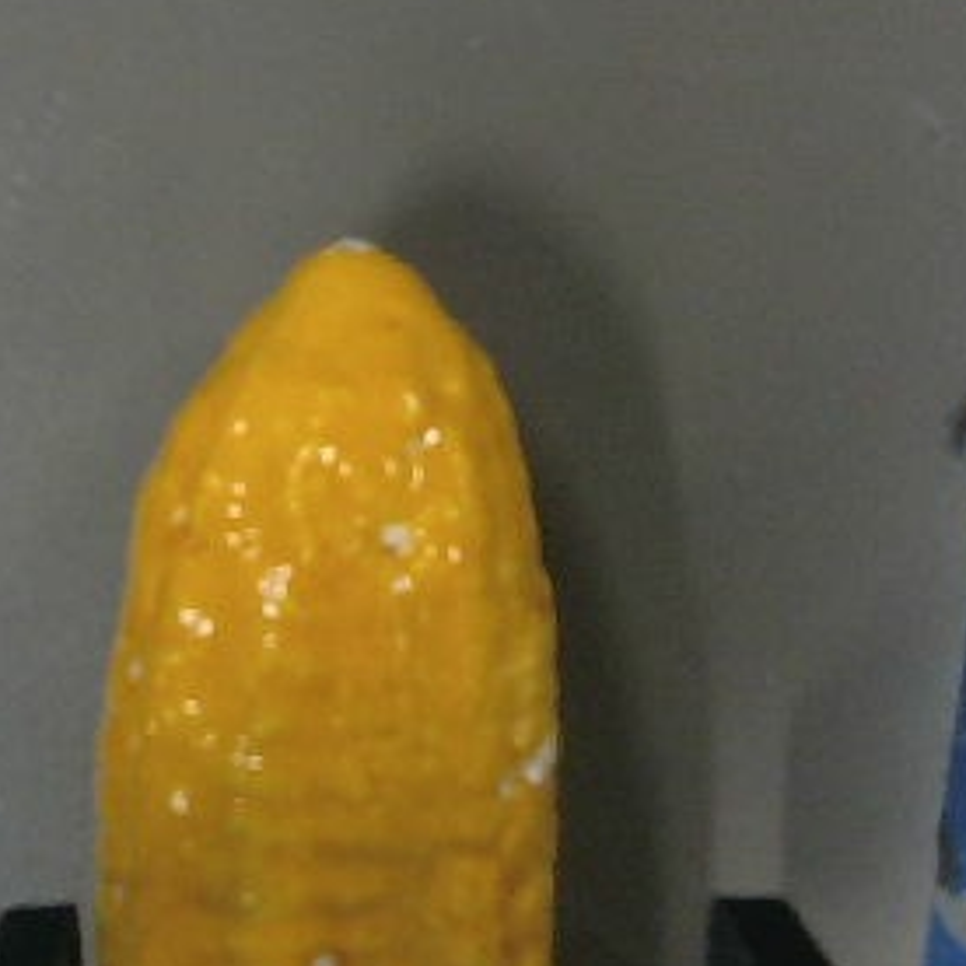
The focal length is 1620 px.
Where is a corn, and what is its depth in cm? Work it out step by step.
Location: (327, 747)
Edge pixels: (103, 742), (554, 742)
Apparent span = 554 - 103 = 451 px
Actual span ~ 3.7 cm
Distance = focal length * actual span / apparent span = 1620 * 3.7 / 451 = 13.3 cm
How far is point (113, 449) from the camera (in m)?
0.158
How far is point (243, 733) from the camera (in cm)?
12.8
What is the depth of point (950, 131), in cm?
15.4
